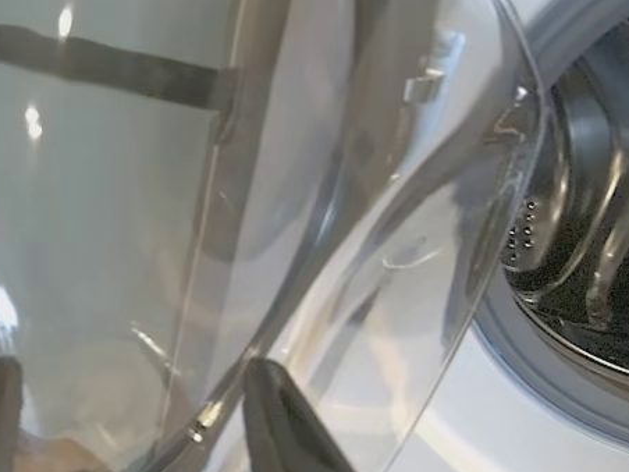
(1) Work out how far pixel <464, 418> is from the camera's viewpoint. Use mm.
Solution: 527mm
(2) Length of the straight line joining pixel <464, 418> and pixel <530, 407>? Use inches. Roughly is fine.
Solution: 2in
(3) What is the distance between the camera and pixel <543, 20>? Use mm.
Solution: 426mm
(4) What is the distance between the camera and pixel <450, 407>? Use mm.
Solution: 526mm
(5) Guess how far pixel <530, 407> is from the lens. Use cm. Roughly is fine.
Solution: 51cm
